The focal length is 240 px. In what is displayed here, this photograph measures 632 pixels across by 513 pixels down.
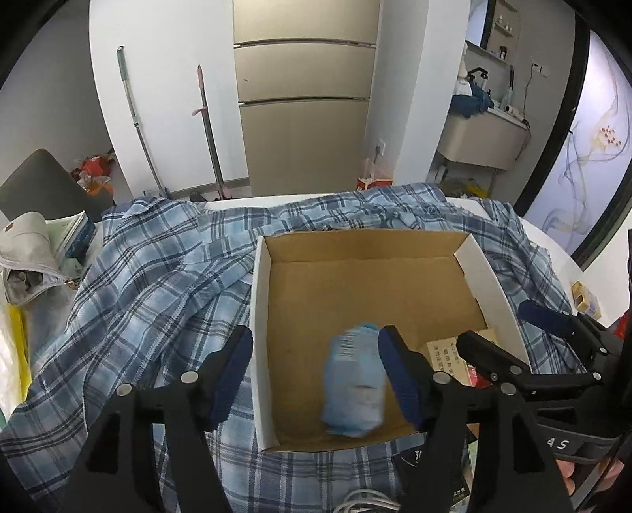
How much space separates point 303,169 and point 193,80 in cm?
85.0

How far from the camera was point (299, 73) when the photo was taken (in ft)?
2.241

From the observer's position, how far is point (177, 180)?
1389 millimetres

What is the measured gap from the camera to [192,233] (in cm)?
27.9

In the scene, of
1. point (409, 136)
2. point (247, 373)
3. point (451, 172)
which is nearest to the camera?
point (247, 373)

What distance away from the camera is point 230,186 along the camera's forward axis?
5.029 feet

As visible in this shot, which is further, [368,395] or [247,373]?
[247,373]

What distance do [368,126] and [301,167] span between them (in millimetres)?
723

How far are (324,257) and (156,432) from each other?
0.240 metres

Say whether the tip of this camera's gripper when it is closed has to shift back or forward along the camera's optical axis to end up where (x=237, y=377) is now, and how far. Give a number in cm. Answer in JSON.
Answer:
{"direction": "back", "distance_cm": 4.0}

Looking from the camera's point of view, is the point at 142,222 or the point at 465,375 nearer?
the point at 465,375

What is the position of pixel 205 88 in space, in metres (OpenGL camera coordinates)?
(-0.605, 0.980, -0.965)

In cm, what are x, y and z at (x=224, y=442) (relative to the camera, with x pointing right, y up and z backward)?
(-7.1, -13.7, -14.2)

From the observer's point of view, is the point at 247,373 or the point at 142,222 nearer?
the point at 247,373

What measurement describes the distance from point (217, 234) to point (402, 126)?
1.175 meters

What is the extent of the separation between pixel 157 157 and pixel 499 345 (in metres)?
1.766

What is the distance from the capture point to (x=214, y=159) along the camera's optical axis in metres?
1.063

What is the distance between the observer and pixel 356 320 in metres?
0.218

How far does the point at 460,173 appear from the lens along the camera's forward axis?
179.6 cm

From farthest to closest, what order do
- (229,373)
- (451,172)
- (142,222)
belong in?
(451,172) > (142,222) > (229,373)

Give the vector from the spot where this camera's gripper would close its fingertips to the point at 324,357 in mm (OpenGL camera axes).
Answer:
(7, -42, -65)

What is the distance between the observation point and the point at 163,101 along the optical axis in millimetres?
934

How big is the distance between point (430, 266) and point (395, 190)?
150 mm

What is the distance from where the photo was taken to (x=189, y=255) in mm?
254

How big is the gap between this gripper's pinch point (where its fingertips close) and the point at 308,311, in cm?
9.2

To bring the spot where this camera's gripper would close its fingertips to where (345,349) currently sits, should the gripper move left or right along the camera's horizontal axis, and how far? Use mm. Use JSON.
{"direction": "right", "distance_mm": 24}

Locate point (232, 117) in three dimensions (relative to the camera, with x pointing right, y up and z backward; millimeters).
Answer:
(-483, 866, -1160)
